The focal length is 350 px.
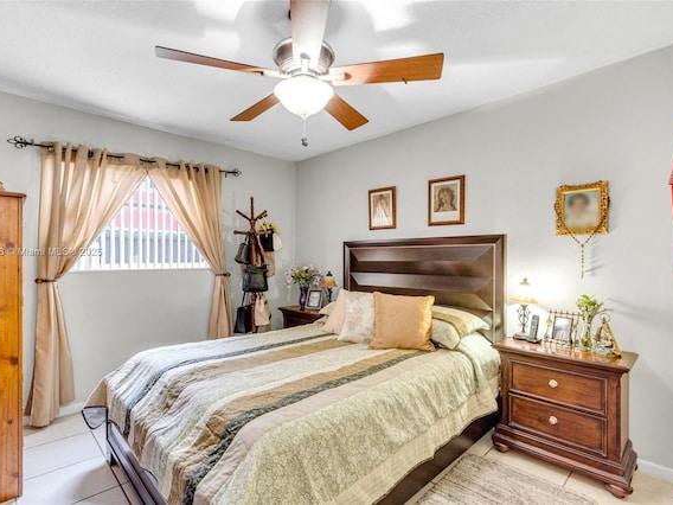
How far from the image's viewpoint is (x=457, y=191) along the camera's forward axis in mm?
3180

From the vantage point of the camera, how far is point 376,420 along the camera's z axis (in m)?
1.69

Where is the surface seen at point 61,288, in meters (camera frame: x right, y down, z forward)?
(-2.40, 0.31, 2.96)

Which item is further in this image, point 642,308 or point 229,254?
point 229,254

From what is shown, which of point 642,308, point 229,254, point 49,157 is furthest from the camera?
point 229,254

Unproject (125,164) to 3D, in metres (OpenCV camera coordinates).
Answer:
(-2.02, -0.84, 3.26)

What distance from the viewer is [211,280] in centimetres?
389

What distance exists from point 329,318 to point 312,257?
1.37m

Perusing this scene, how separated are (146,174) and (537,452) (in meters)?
3.99

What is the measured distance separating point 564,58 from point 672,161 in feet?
3.07

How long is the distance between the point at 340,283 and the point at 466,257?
5.11 feet

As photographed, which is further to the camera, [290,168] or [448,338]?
[290,168]

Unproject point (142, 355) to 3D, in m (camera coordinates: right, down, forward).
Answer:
(-1.32, 0.70, 2.34)

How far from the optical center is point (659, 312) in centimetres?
224

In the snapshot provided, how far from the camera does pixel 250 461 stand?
4.21ft

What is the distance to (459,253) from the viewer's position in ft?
10.3

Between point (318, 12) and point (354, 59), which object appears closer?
point (318, 12)

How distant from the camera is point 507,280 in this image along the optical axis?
287 centimetres

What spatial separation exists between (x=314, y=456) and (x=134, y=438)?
3.51 ft

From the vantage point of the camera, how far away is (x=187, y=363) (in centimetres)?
214

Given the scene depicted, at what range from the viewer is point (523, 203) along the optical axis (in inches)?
111

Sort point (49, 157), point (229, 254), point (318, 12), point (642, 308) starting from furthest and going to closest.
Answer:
point (229, 254) > point (49, 157) > point (642, 308) > point (318, 12)

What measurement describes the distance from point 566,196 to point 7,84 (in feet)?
14.1
